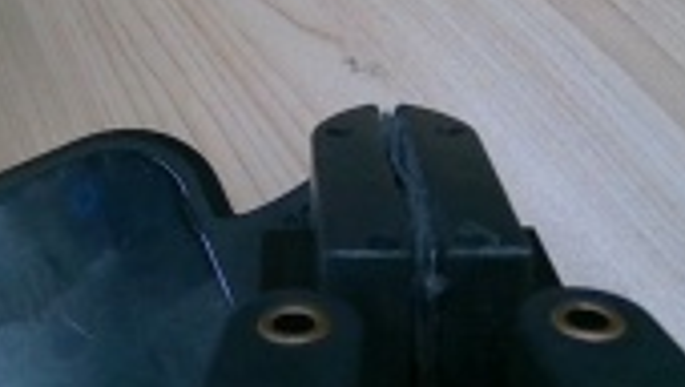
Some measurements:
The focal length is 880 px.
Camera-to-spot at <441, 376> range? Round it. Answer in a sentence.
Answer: I'd estimate 8 cm.
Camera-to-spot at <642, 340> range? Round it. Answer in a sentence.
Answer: I'd estimate 7 cm.
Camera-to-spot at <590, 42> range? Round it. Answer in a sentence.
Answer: I'd estimate 24 cm.
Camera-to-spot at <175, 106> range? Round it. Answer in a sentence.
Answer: I'd estimate 25 cm.
